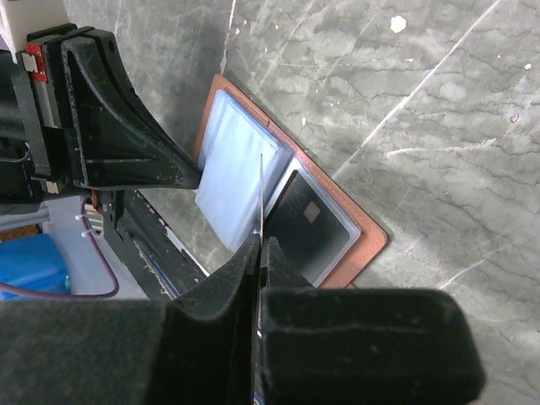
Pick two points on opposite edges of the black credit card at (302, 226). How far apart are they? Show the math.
True size ≈ 5.0 cm
Endpoints: (277, 200), (333, 259)
Apparent size = √((333 - 277)² + (259 - 200)²) = 81 px
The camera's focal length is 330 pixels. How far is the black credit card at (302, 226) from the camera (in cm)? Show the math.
Distance = focal length · true size / apparent size = 330 · 5.0 / 81 = 20.4 cm
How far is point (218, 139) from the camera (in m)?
0.234
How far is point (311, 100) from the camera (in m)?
0.187
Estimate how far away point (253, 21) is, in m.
0.207
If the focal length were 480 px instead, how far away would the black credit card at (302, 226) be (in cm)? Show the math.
Distance = focal length · true size / apparent size = 480 · 5.0 / 81 = 29.6 cm
